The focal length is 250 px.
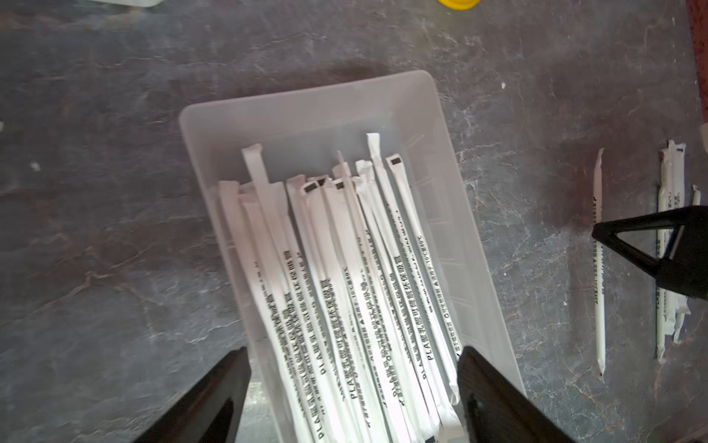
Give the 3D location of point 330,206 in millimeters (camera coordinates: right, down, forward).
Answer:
(-17, -10, 202)

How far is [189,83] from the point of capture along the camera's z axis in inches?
7.52

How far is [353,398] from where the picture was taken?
0.196 meters

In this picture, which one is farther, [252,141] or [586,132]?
[586,132]

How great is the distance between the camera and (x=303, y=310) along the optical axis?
0.189 meters

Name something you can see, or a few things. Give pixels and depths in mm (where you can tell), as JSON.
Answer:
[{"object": "single straw", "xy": [598, 276], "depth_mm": 311}, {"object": "storage box", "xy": [306, 103]}]

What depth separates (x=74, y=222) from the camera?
0.532ft

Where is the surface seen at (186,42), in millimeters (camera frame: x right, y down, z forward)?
(-128, -129, 193)

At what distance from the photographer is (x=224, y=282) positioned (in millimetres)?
186

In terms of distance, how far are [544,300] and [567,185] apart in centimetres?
14.0

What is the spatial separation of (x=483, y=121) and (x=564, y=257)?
0.182m

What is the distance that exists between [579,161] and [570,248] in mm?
110

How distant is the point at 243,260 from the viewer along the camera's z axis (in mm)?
176

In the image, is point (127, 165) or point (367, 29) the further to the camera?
point (367, 29)

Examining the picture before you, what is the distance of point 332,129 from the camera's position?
218 millimetres

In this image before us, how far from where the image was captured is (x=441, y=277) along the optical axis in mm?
238

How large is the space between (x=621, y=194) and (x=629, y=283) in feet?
0.371

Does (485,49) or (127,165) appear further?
(485,49)
